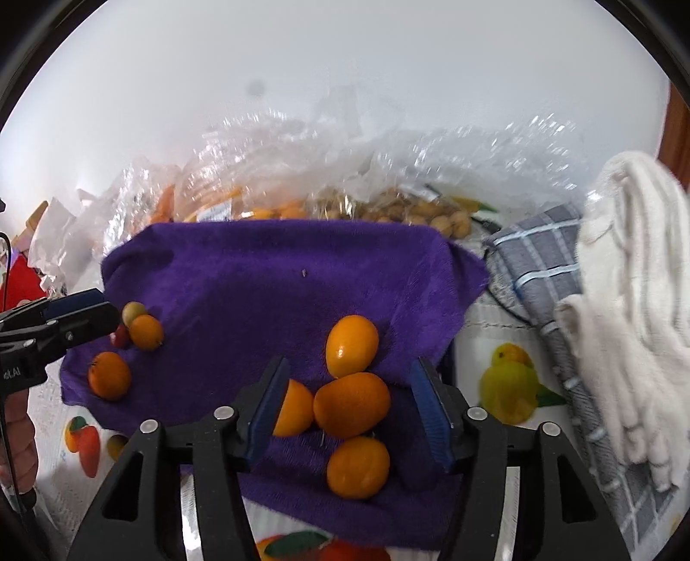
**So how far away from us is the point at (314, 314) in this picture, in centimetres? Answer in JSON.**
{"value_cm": 19.9}

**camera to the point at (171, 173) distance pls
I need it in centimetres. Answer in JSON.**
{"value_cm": 27.8}

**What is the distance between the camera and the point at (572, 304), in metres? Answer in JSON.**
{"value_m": 0.132}

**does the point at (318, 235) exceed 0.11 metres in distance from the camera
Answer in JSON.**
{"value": true}

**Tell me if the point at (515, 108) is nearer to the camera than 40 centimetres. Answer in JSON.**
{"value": true}

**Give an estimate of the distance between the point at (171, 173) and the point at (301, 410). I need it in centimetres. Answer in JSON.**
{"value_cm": 35.1}

